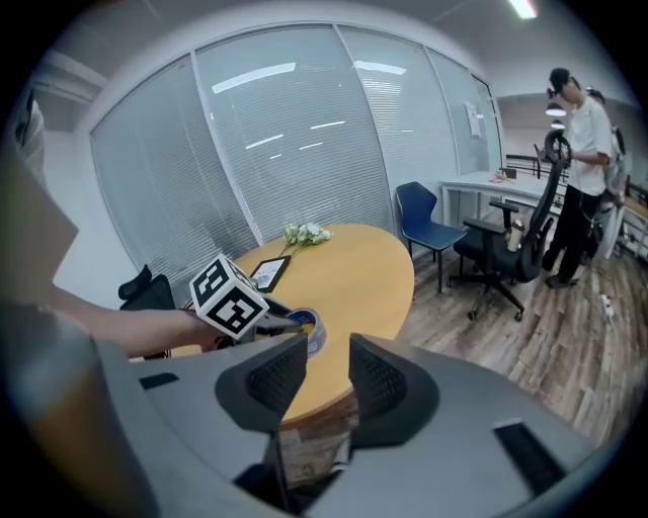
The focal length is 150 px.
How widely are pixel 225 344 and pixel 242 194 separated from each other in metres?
0.955

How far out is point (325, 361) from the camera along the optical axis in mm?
234

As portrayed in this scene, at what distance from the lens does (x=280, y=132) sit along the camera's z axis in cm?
78.8

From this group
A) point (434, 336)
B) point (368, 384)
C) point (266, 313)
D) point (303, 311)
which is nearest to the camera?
point (368, 384)

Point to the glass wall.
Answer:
(272, 132)

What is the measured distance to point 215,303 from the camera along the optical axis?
0.145 metres

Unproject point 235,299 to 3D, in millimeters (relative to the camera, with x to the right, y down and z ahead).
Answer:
(-106, 49, 159)

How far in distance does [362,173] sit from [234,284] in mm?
1170

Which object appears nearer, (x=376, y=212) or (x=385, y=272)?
(x=385, y=272)

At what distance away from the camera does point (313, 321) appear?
0.986 ft

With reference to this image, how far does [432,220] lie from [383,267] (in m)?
1.438

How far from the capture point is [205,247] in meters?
0.916

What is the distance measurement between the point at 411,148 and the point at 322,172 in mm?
851

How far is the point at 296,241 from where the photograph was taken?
2.646 feet

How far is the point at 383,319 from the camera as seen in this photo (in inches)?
10.86

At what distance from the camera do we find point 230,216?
2.957ft

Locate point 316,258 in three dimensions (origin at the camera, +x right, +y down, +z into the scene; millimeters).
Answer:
(-40, 1, 587)
